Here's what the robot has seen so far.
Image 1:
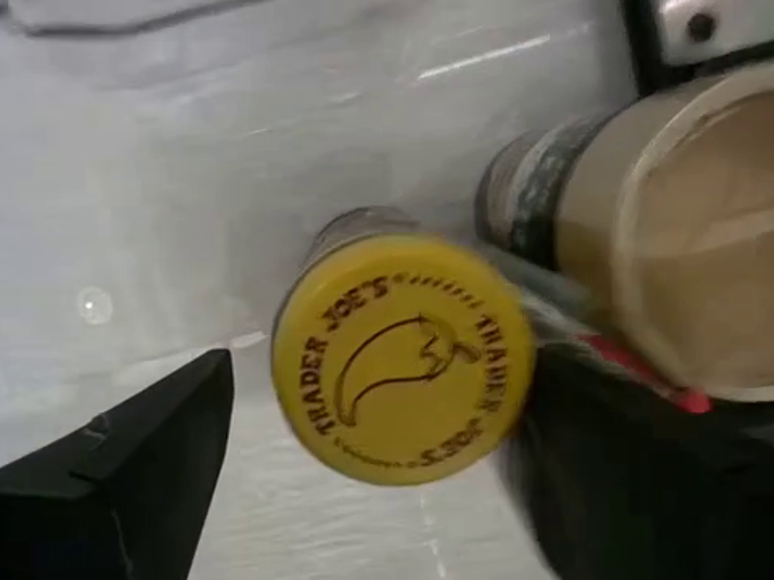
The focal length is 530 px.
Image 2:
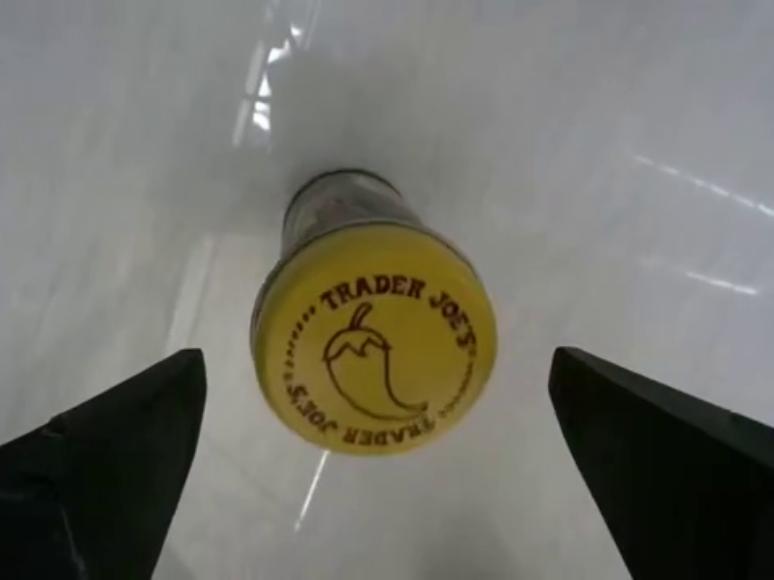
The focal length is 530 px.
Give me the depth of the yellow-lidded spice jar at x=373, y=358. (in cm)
About 9.7 centimeters.
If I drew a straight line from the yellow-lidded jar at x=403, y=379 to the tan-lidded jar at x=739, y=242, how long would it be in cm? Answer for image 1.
Around 6.7 centimeters.
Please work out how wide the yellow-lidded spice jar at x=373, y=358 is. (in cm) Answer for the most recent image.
I'd estimate 4.9 centimeters.
